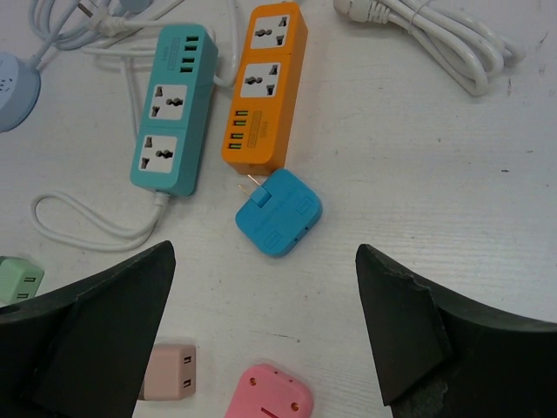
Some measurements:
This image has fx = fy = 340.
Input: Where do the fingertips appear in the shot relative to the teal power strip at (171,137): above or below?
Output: In the shot, the fingertips are below the teal power strip at (171,137).
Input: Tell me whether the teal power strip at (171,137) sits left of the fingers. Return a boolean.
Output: True
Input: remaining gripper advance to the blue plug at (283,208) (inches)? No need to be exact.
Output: 4 in ahead.
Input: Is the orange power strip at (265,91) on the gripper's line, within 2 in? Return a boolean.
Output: True
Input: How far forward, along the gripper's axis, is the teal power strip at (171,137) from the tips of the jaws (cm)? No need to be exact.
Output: 16 cm from the fingertips.
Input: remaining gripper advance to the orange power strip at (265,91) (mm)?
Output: About 188 mm along the axis.
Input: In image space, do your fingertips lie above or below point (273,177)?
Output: In the picture, the fingertips are below point (273,177).
